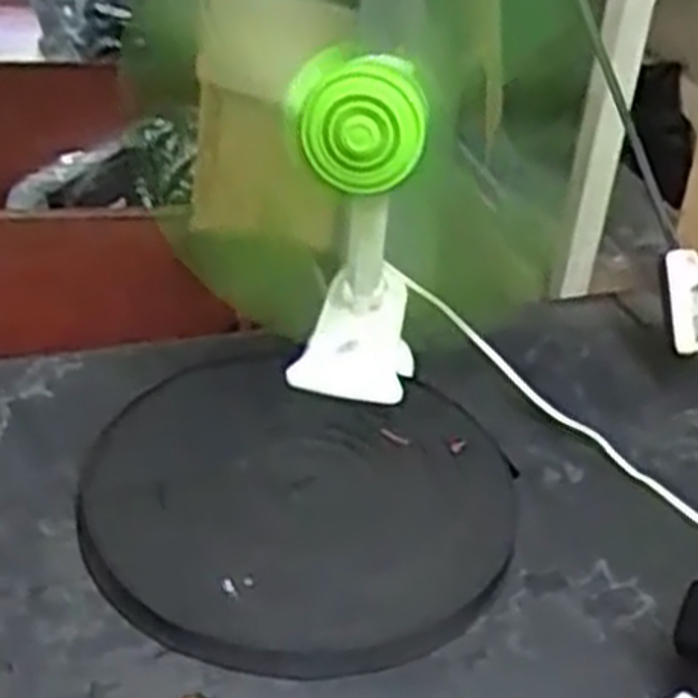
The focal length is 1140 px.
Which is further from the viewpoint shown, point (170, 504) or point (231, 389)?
point (231, 389)

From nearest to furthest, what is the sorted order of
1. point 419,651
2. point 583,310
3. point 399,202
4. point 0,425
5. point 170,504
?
point 419,651
point 170,504
point 0,425
point 583,310
point 399,202

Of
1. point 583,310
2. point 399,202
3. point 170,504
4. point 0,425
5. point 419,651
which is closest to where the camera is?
point 419,651

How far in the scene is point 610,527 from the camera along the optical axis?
78.2 centimetres

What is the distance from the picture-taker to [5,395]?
0.843 meters

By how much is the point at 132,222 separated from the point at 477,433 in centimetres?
78.1

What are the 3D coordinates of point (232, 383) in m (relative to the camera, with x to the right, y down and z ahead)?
(-0.084, 0.025, 0.824)

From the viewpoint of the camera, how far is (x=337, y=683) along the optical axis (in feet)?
2.090

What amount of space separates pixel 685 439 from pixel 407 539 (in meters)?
0.278

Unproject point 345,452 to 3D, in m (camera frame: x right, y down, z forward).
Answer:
(-0.003, 0.071, 0.772)

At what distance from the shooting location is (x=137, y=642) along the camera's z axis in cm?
64.3

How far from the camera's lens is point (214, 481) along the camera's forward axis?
743 mm

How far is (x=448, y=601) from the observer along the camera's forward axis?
2.238ft

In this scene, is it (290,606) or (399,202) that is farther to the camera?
(399,202)

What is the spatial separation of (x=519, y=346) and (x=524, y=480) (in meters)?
0.212

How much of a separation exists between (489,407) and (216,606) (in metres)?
0.287

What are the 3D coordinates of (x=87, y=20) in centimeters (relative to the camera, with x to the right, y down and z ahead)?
(-51.3, -64.3, 226.6)

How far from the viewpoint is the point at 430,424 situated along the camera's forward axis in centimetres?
79.6

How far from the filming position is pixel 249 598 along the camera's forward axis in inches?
26.10

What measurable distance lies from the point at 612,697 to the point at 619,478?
213 mm

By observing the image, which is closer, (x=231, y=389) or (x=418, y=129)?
(x=418, y=129)

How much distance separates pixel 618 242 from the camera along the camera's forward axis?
164.3cm

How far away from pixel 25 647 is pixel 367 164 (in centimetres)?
35.0
